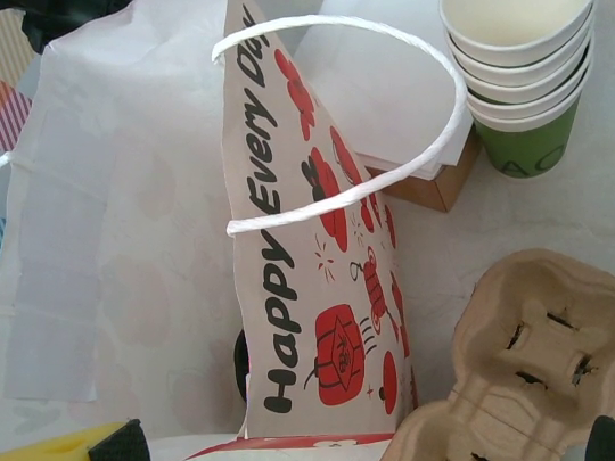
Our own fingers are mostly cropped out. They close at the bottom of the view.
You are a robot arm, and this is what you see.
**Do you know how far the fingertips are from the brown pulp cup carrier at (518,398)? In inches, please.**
7.8

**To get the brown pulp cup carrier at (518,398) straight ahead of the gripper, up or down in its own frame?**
down

